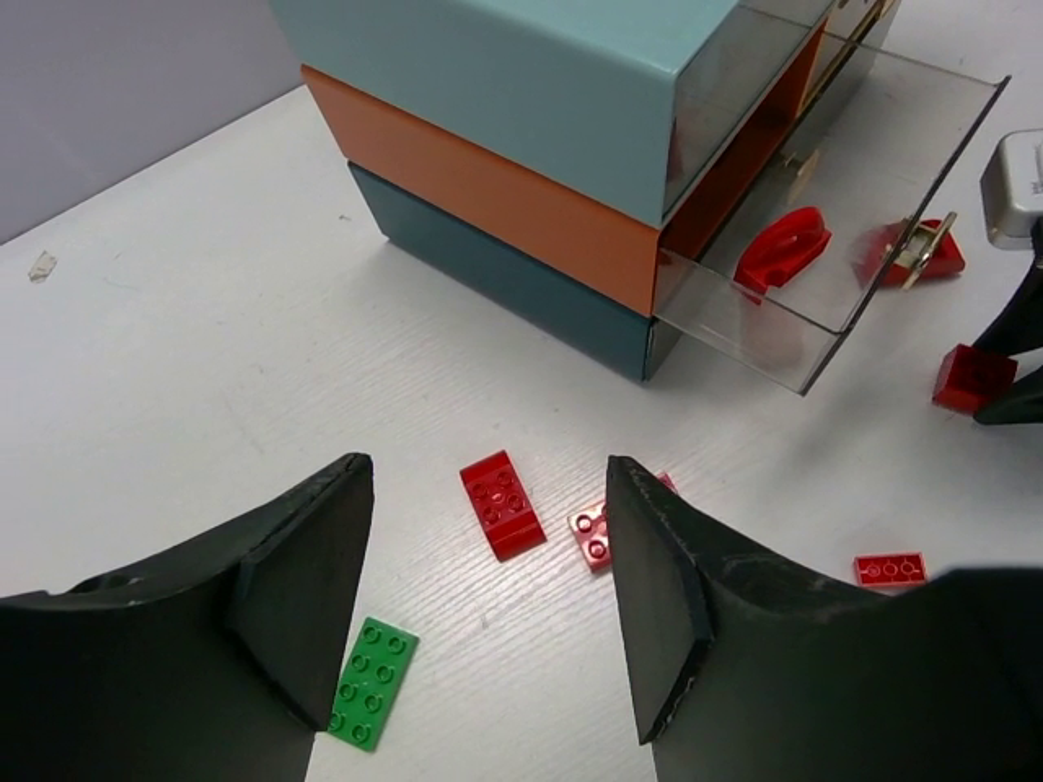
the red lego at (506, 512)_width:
3.1 centimetres.
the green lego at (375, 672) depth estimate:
35.5 centimetres.
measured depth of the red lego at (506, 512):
37.6 centimetres.
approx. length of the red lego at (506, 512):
5.8 centimetres.
